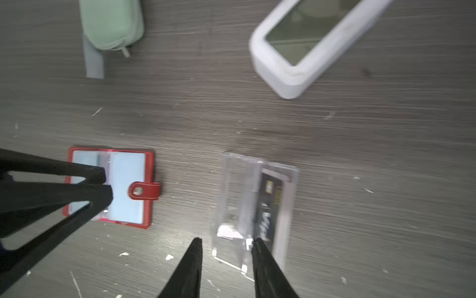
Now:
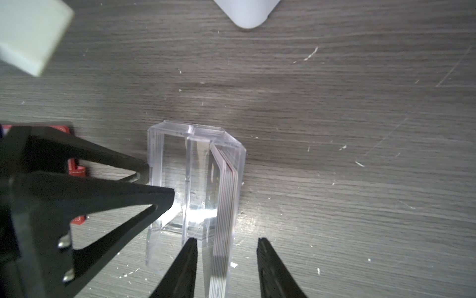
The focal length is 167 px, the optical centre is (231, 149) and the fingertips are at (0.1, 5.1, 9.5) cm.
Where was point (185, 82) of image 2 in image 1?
[243, 128]
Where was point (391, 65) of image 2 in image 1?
[383, 125]
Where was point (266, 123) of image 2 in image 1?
[299, 158]
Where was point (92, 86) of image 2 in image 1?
[176, 126]
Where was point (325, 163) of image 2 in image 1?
[343, 188]
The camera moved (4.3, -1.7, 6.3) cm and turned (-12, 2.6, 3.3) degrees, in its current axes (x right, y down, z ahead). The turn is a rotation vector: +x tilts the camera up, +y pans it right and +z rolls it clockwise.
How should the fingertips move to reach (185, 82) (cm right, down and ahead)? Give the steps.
In image 1: (243, 128)
Lens distortion: small
Corrected for the turn = (243, 128) rotated by (12, -2.6, -3.3) degrees = (233, 91)
Shift in x = 233 − 185 = 48 px
Pixels from centre = 233 − 231 = 2 px
Depth = (focal length × move right − pixels from centre × move ahead) / shift = (167 × 4.3 − 2 × 6.3) / 48 = (718.1 − 12.6) / 48 = 705.5 / 48 = 14.7 cm
Right of the camera ≈ -4.1 cm
Down from the camera ≈ -5.5 cm
Offset = (right, down, depth) − fingertips = (-4.1, -5.5, 14.7) − (0.1, 5.1, 9.5) = (-4.2, -10.6, 5.2) cm
Between the fingers? no
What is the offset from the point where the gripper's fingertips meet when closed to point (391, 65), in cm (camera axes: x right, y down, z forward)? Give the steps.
In image 1: (383, 125)
Lens distortion: small
Corrected for the turn = (383, 125) rotated by (12, -2.6, -3.3) degrees = (375, 80)
Shift in x = 375 − 391 = -16 px
Pixels from centre = 375 − 231 = 144 px
Depth = (focal length × move right − pixels from centre × move ahead) / shift = (167 × 4.3 − 144 × 6.3) / (-16) = (718.1 − 907.2) / (-16) = -189.1 / (-16) = 11.8 cm
Right of the camera ≈ 11.3 cm
Down from the camera ≈ -5.6 cm
Offset = (right, down, depth) − fingertips = (11.3, -5.6, 11.8) − (0.1, 5.1, 9.5) = (11.2, -10.7, 2.3) cm
Between the fingers? no
